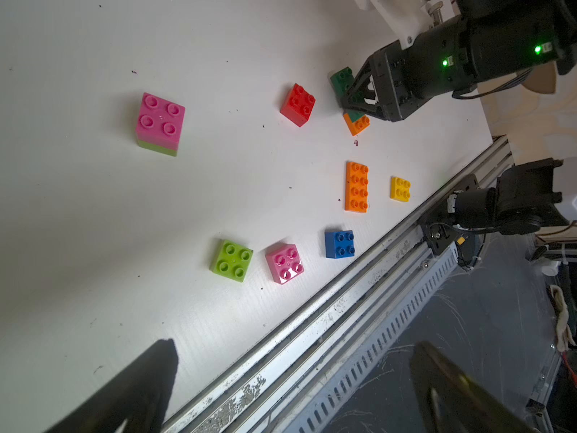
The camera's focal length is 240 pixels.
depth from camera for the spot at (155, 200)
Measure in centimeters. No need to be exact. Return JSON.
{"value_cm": 23}
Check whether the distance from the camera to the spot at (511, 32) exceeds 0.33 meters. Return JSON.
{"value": false}
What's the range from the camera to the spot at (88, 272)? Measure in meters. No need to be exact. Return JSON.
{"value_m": 0.20}
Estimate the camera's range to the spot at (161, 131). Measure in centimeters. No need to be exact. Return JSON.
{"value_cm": 20}
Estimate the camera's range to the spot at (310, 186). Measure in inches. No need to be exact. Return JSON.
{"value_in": 12}
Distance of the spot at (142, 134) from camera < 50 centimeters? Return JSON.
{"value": true}
